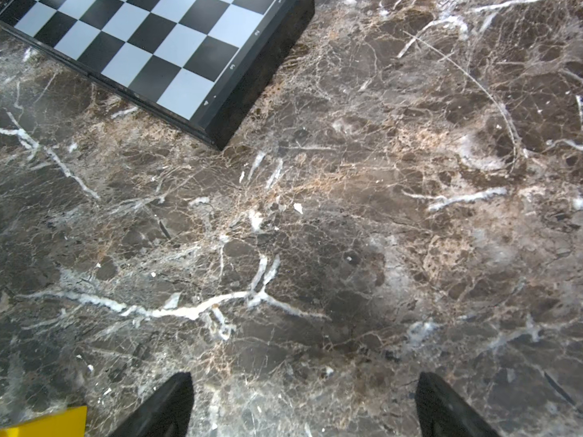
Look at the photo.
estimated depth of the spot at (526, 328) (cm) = 13.9
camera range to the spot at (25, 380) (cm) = 18.4
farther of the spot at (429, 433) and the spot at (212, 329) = spot at (212, 329)
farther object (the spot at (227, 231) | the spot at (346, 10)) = spot at (346, 10)
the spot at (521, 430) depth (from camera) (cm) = 12.5
